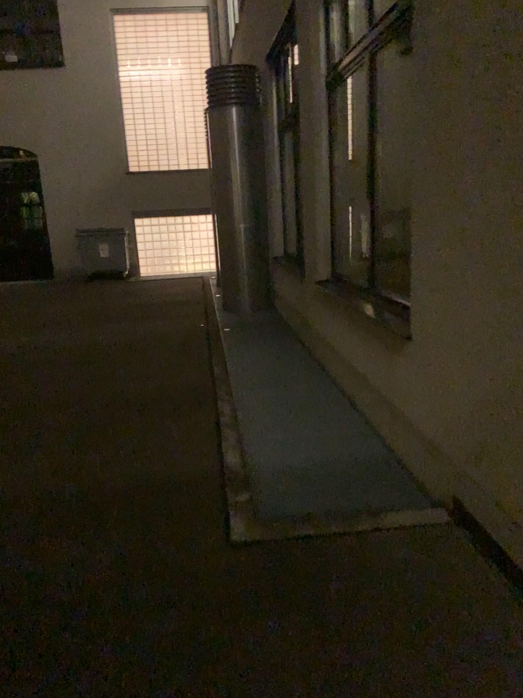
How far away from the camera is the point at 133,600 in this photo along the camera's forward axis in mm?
2428

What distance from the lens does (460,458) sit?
2672mm

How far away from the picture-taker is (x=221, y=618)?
2.28m

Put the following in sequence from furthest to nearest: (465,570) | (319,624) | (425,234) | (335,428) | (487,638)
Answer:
(335,428)
(425,234)
(465,570)
(319,624)
(487,638)

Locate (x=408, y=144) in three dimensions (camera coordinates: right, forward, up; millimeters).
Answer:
(1123, 4371, 1489)

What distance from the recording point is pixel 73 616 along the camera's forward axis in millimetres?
2357

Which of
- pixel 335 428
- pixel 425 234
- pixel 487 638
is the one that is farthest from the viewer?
pixel 335 428

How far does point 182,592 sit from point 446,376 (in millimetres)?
1546

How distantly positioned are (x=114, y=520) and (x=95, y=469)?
73 centimetres

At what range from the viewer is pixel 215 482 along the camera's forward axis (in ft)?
11.1

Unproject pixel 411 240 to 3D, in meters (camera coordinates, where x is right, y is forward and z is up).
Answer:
(0.81, 3.10, 0.54)

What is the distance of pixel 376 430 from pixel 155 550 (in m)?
1.80

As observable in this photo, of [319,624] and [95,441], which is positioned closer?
[319,624]

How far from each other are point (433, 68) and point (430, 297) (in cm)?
107

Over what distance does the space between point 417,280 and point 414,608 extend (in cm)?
160

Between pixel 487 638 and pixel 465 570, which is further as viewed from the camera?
pixel 465 570

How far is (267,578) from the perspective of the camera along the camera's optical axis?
2.49 meters

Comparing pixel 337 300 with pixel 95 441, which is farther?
pixel 337 300

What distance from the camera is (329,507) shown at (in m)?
3.01

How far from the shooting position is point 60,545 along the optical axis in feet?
9.41

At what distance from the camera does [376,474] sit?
3.34 metres

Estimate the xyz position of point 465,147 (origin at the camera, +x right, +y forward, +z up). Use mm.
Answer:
(853, 2395, 805)

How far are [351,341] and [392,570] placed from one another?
7.20 ft
